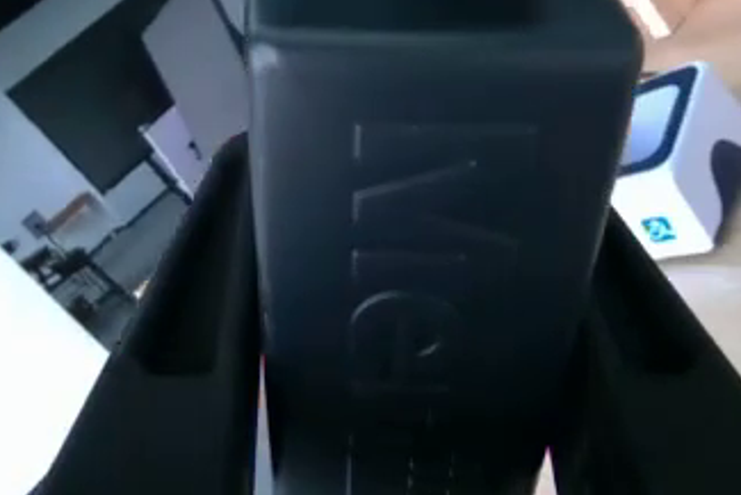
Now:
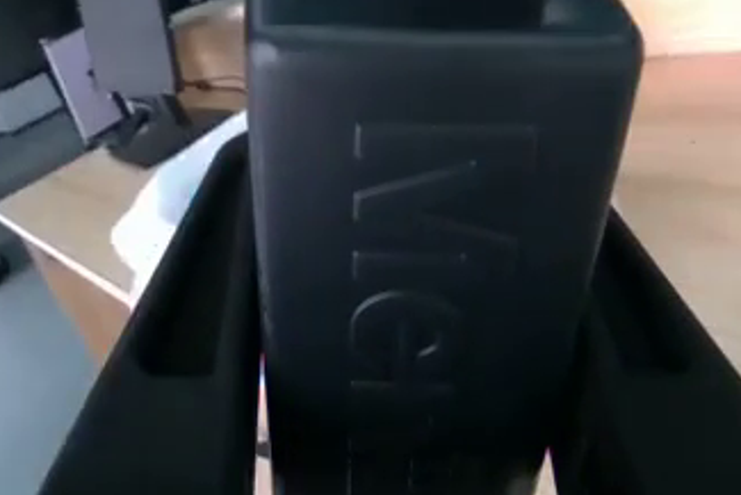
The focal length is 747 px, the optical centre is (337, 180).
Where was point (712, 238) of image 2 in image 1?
out of view
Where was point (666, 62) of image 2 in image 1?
out of view
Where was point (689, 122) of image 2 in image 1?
out of view
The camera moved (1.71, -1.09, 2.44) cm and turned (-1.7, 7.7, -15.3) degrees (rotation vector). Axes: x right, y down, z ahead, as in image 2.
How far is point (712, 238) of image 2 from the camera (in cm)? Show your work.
Match in image 1: out of view, so can't triangulate
Depth ~ 43.0 cm
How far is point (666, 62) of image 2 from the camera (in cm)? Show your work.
Match in image 1: out of view, so can't triangulate
Depth ~ 69.5 cm
